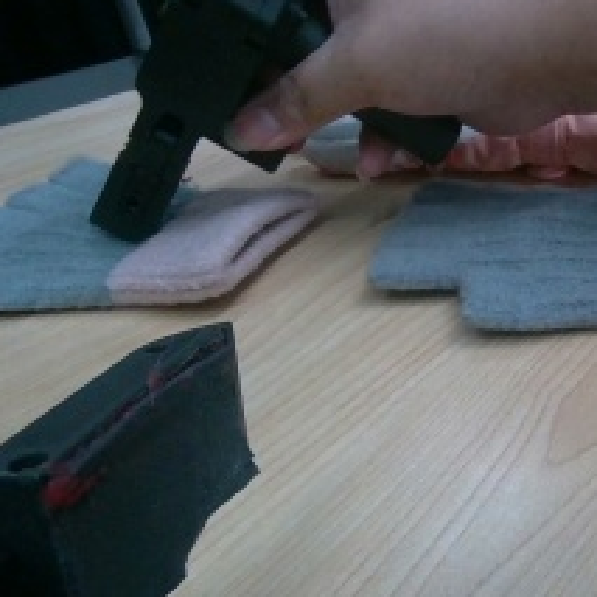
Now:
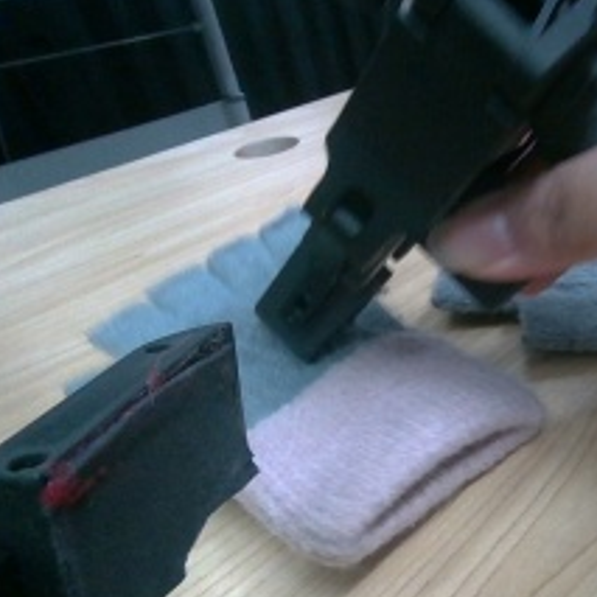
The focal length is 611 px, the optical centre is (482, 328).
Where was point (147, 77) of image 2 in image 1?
[46, 26]
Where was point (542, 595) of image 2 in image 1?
[489, 585]
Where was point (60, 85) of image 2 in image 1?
out of view
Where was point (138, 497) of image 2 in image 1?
on the gripper
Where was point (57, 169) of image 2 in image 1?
out of view
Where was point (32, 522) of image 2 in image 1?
on the gripper
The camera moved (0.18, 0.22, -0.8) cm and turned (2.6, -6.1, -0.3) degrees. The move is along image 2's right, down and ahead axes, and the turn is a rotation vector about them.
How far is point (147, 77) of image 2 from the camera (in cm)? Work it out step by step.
Match in image 1: (46, 26)
Lens distortion: small
Without the rotation = (46, 26) rotated by (-2.6, 6.1, 0.3) degrees = (146, 76)
Shift in x = 146 - 147 = -1 px, too small to triangulate
Depth by eye: about 155.7 cm
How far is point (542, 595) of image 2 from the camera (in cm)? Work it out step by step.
Match in image 1: (489, 585)
Lens distortion: small
Without the rotation = (489, 585) rotated by (-2.6, 6.1, 0.3) degrees = (554, 620)
Shift in y = 620 - 595 = 25 px
Pixels from centre = 620 - 328 = 292 px
Depth = (focal length * move down - pixels from centre * move ahead) / shift = (611 * 0.22 - 292 * (-0.8)) / 25 = (134.42 - (-233.6)) / 25 = 368.02 / 25 = 14.7 cm
